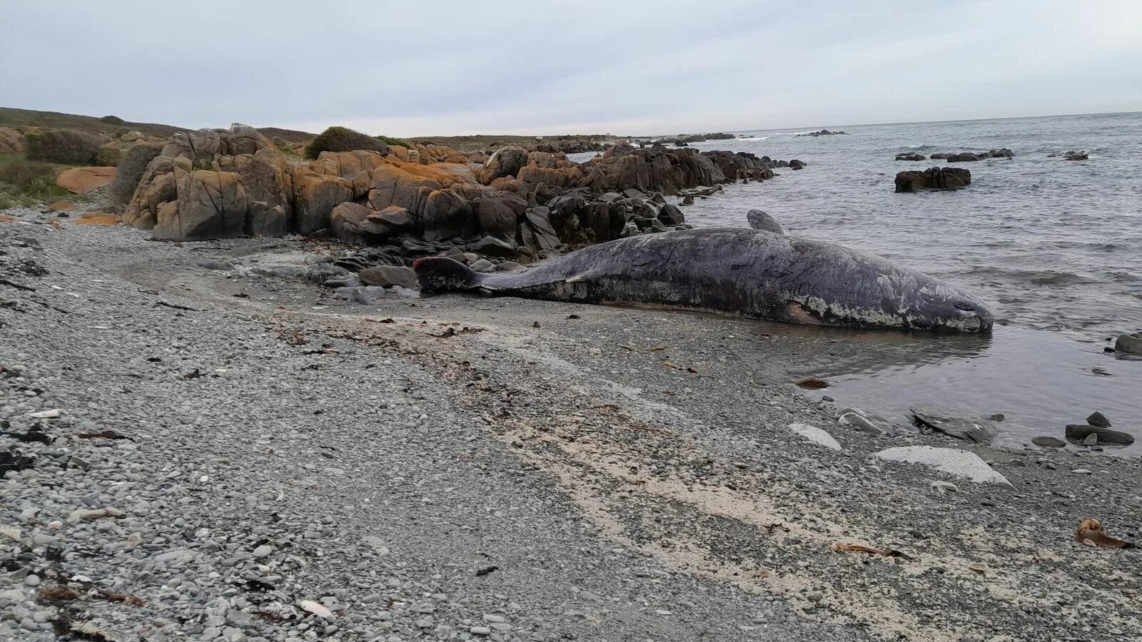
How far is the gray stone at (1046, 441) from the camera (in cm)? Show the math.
Edges: (1031, 440), (1066, 442)
Physical size ≈ 27.7 cm
Size in pixels = √((1066 - 1031)² + (442 - 440)²) = 35 px
Focal length ≈ 690 px
Distance from the camera = focal length × physical size / size in pixels = 690 × 27.7 / 35 = 546.1 cm
